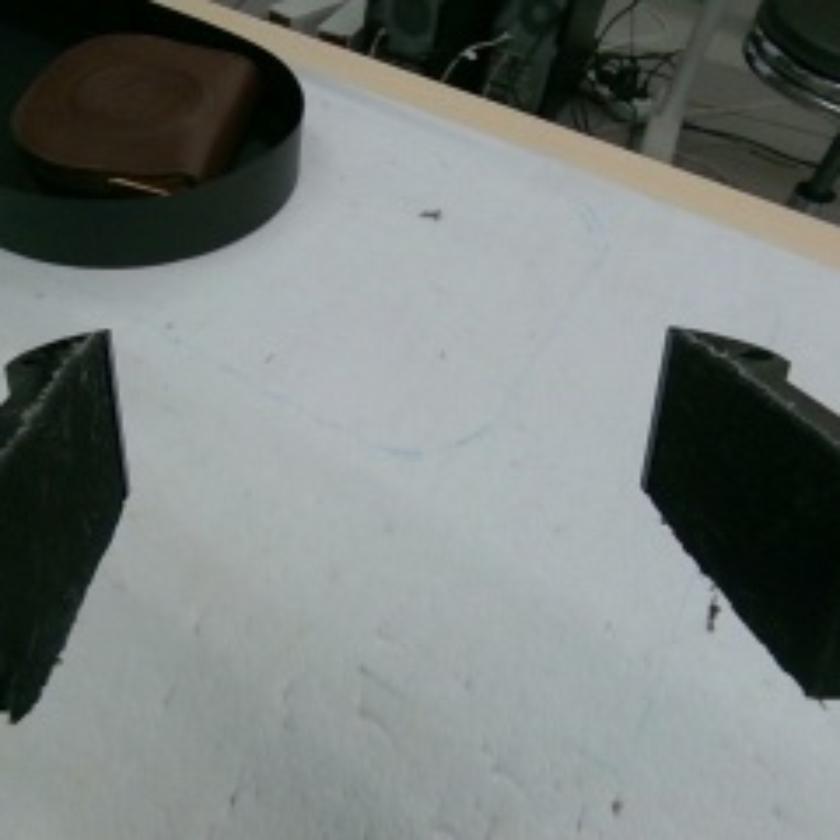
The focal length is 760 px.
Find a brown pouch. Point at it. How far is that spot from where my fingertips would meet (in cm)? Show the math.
Where the fingertips would meet: at (384, 463), depth ~ 11.2 cm
Brown pouch: at (131, 113), depth ~ 30.2 cm
Forward = object depth - fingertip depth = 30.2 - 11.2 = 19.0 cm
Right of the fingertips ~ -8.6 cm
Down from the fingertips ~ -12.8 cm
Total distance = sqrt(forward**2 + right**2 + down**2) = sqrt(19.0**2 + (-8.6)**2 + (-12.8)**2) = 24.5 cm
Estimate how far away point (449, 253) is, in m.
0.305
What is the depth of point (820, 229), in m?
0.349
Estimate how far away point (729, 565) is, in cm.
9.3
